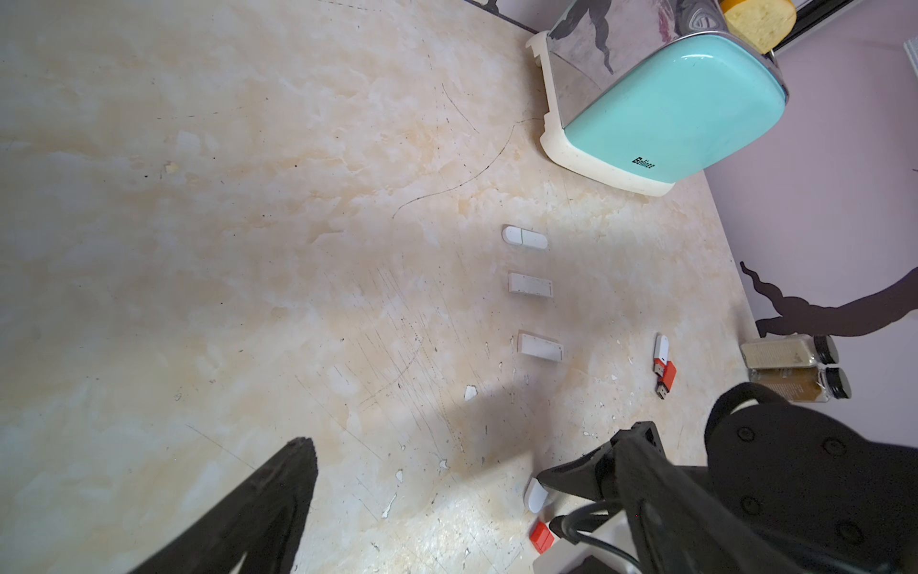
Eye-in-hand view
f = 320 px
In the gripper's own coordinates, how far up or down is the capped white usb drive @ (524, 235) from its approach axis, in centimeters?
The up/down offset of the capped white usb drive @ (524, 235) from the tool axis, in the tool frame, is 3.3 cm down.

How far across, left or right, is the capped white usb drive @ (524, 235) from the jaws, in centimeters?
Probably 6.7 cm right.

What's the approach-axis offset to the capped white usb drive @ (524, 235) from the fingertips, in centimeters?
The capped white usb drive @ (524, 235) is 26.6 cm ahead.

